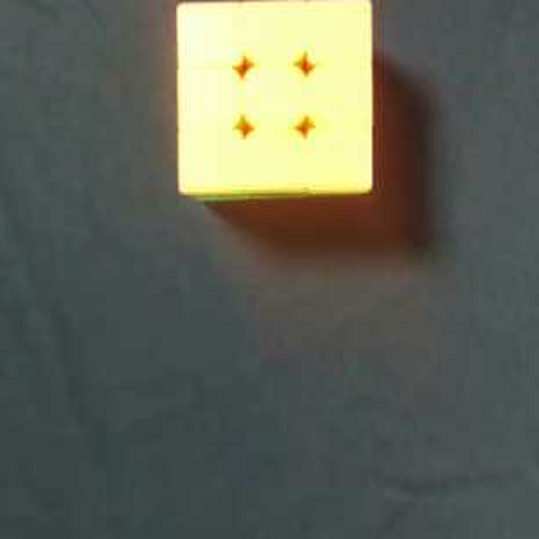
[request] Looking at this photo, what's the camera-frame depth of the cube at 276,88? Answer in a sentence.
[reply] From the viewpoint of this photo, the cube at 276,88 is 314mm away.
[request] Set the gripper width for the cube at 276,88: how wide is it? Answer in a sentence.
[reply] To grasp the cube at 276,88, the gripper must open about 57mm.
